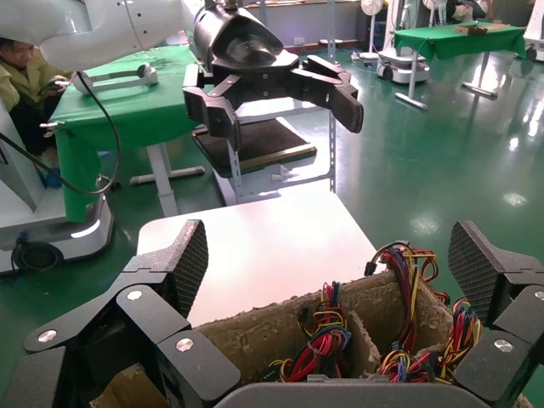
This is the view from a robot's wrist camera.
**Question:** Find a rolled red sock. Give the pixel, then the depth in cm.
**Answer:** Not found

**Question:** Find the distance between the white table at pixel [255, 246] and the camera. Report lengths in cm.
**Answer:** 94.7

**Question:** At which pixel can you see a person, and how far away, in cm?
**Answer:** [21, 76], 173.0 cm

